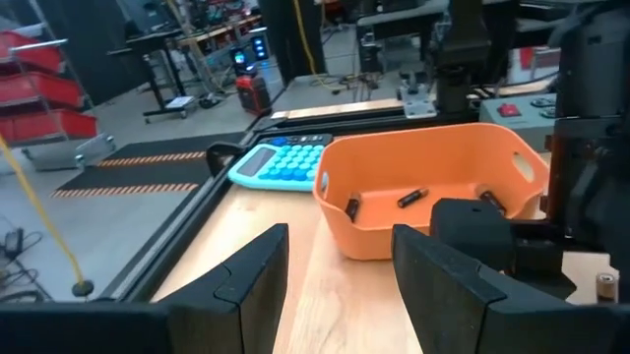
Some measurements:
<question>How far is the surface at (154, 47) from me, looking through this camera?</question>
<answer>133.9 in</answer>
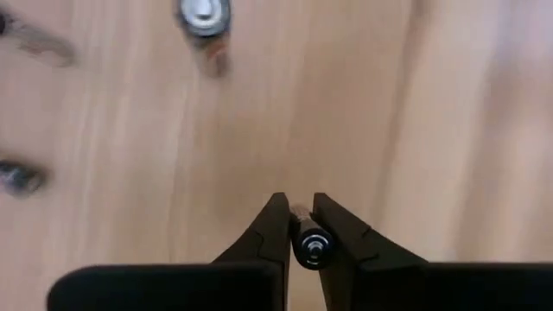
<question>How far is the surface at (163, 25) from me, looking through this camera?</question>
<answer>4.6 in</answer>
